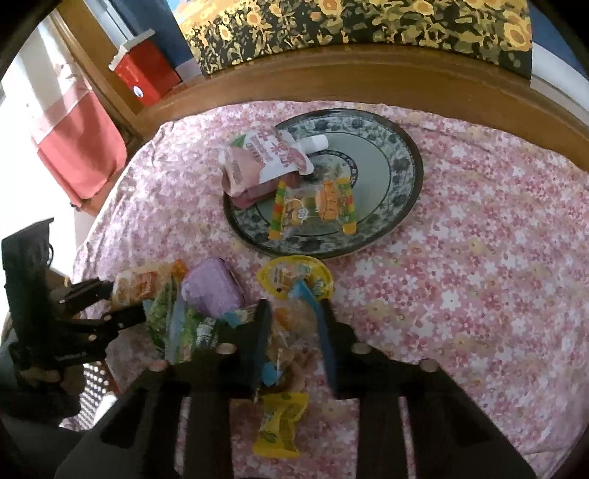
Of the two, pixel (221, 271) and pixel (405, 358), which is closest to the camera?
pixel (405, 358)
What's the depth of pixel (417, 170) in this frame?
15.0 centimeters
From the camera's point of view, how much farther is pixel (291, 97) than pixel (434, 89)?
10.2 centimeters
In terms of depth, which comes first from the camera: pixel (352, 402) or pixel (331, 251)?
pixel (352, 402)
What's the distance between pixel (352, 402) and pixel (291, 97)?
31.5 centimeters
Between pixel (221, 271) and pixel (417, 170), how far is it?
17.3 centimeters
